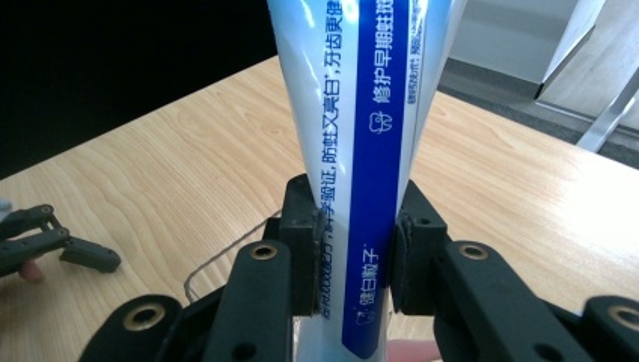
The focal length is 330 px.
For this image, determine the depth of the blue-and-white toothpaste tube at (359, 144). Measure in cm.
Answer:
7.4 cm
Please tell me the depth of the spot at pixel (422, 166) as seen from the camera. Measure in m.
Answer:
0.336 m
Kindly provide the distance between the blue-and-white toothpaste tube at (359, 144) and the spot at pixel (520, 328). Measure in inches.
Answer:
1.8 in
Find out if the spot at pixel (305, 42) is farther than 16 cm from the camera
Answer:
no
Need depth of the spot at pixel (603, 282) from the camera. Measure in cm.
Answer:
24.0 cm
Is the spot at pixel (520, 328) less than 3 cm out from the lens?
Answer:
no
